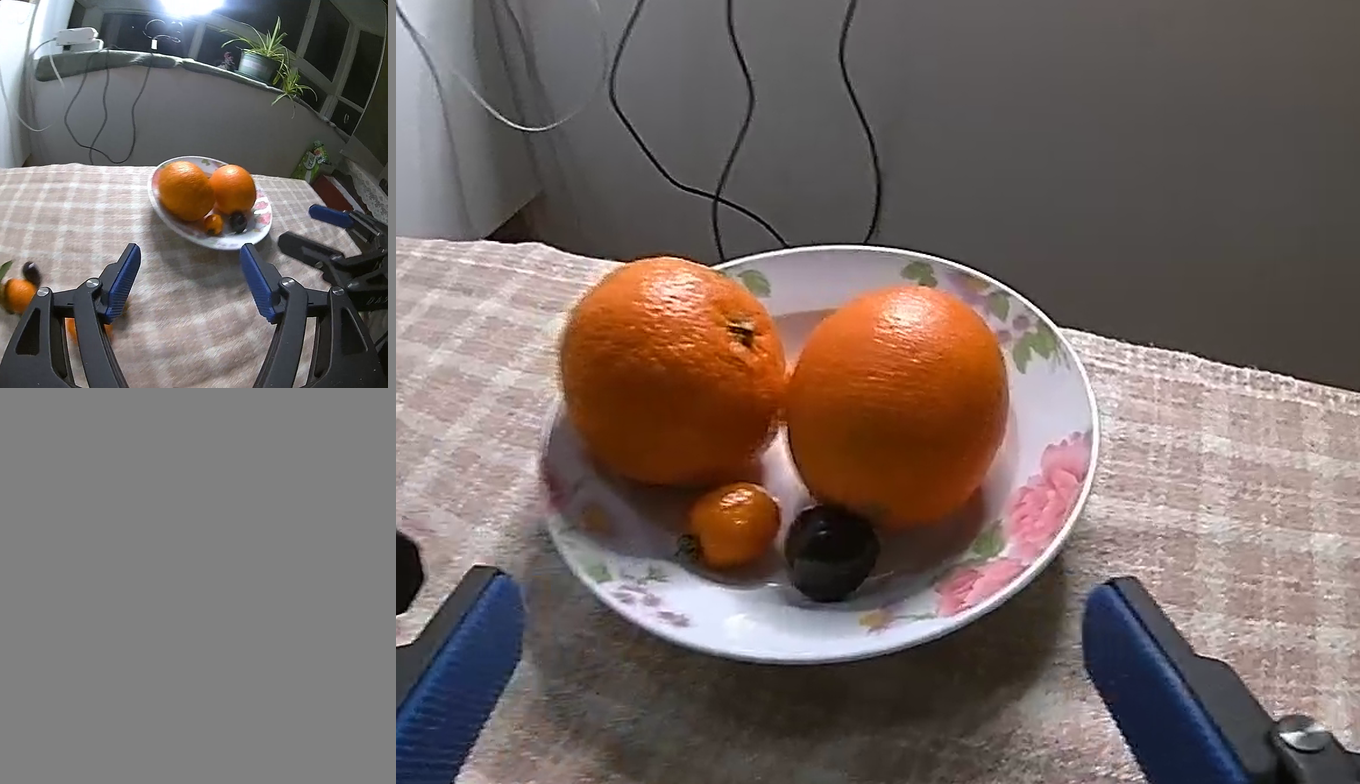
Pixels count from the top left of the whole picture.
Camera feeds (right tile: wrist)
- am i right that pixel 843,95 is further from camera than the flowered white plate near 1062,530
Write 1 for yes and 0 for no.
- 1
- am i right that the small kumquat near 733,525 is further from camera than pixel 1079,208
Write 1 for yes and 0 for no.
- 0
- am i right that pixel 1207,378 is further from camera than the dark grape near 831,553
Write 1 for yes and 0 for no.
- 1
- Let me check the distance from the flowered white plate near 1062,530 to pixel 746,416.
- roughly 9.6 centimeters
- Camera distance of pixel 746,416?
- roughly 20.9 centimeters
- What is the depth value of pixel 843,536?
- roughly 19.0 centimeters
